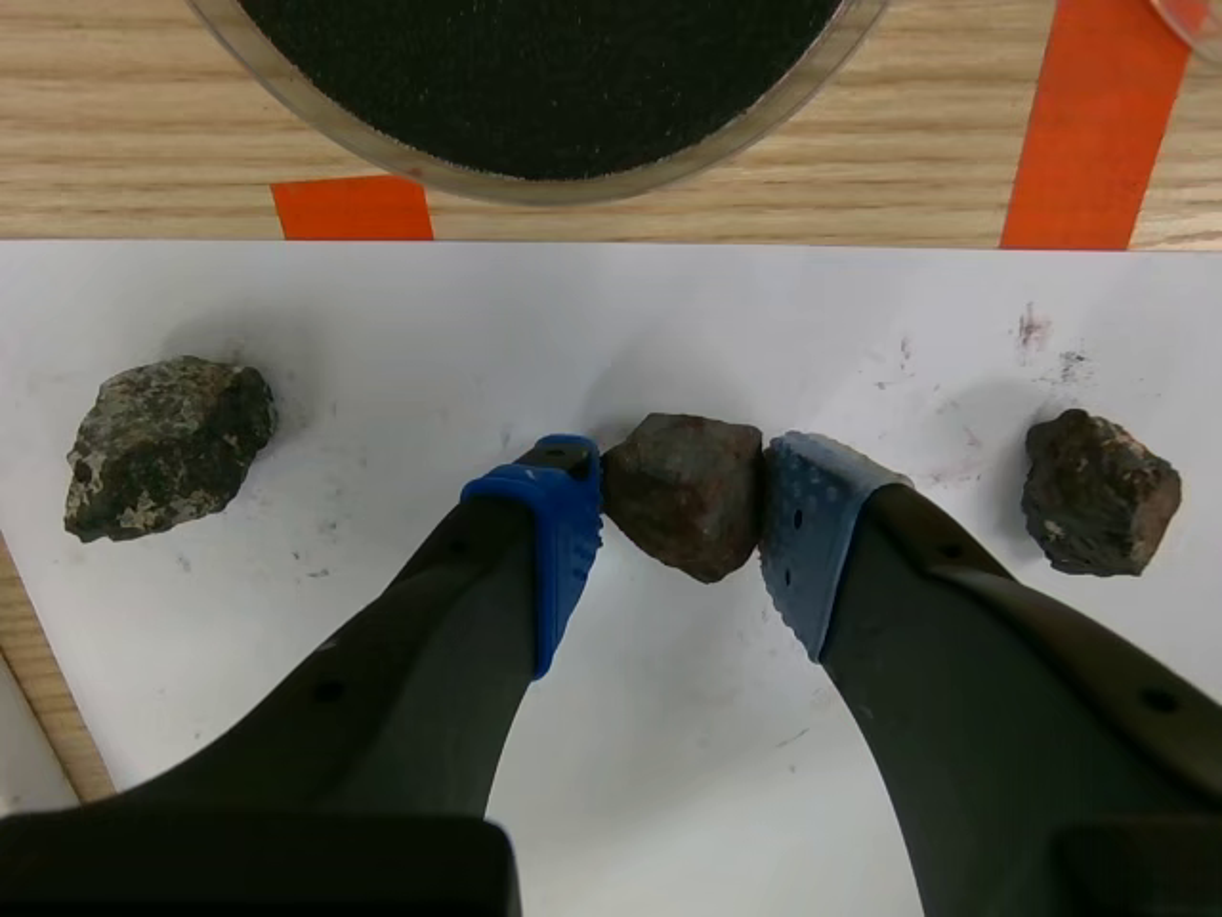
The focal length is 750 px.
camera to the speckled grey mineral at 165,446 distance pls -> Approximately 94mm
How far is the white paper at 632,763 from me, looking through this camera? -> Approximately 154mm
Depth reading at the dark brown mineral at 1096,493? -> Approximately 109mm
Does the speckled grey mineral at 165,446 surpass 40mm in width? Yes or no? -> No
